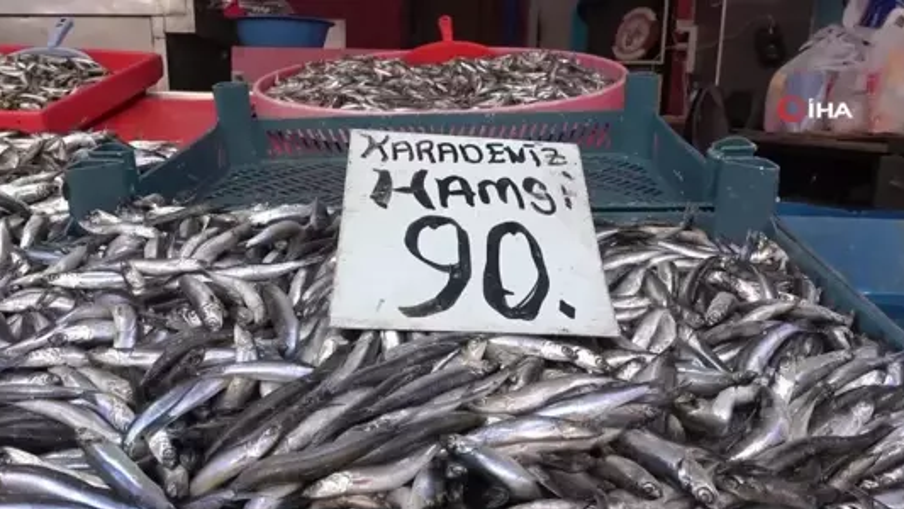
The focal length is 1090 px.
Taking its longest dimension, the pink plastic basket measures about 39 centimeters.
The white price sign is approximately 18 centimeters in width.
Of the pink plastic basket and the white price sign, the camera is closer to the white price sign.
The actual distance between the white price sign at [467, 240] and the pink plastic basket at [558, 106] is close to 42 centimeters.
